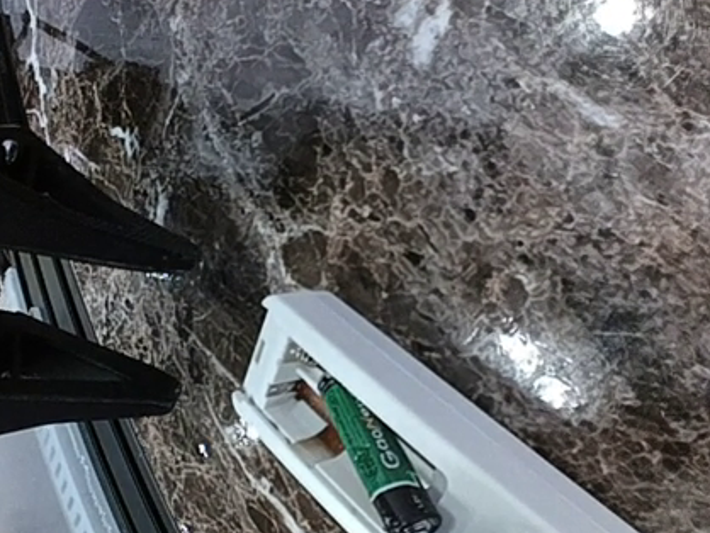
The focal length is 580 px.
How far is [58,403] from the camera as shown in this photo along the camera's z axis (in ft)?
0.417

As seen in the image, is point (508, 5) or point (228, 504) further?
point (228, 504)

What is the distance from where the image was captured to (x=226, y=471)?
0.183 metres

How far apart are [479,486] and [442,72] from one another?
0.087 meters

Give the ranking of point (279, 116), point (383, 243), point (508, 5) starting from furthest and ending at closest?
point (279, 116) → point (383, 243) → point (508, 5)

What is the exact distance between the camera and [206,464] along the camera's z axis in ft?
0.625

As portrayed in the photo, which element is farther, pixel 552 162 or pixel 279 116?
pixel 279 116

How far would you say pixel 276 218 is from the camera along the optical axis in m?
0.162

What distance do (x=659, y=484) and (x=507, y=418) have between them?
0.035m

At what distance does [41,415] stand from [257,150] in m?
0.095

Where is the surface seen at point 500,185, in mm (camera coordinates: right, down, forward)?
(30, -16, 116)

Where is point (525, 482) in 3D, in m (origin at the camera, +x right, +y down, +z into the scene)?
(0.031, 0.039, 0.097)

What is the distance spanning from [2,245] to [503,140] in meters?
0.111

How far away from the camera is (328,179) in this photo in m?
0.148

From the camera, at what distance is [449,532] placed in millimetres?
100

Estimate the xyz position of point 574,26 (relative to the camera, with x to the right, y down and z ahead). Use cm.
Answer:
(4.4, -4.7, 10.3)

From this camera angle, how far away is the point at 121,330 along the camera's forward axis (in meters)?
0.232

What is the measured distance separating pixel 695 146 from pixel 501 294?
0.048 m

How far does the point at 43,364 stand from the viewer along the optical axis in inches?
6.07

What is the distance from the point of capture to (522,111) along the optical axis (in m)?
0.112

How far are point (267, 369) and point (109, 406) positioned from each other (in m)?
0.042

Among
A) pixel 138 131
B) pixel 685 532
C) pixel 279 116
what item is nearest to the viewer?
pixel 685 532

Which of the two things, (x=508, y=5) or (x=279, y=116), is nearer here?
(x=508, y=5)
